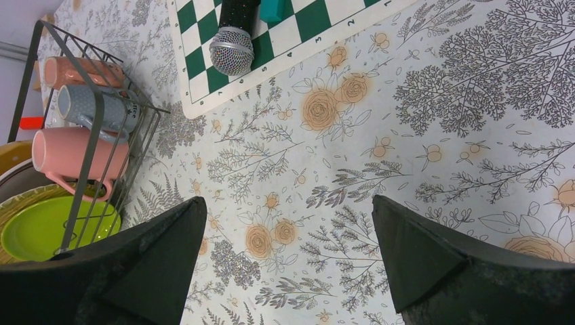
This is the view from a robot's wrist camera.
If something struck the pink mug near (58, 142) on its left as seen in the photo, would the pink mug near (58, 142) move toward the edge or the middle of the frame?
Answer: the middle
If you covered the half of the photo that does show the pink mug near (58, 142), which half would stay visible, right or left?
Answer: right
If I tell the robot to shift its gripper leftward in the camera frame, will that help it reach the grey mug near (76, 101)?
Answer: yes
